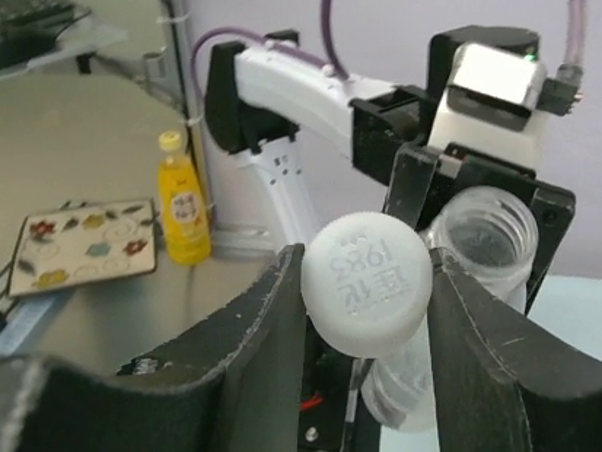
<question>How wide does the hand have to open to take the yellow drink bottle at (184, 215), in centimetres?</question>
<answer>about 5.9 centimetres</answer>
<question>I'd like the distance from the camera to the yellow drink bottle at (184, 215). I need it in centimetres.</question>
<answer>about 86.4 centimetres</answer>
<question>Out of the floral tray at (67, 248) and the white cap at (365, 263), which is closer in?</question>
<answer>the white cap</answer>
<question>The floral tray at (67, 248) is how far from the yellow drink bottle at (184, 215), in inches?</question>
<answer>about 8.9 inches</answer>
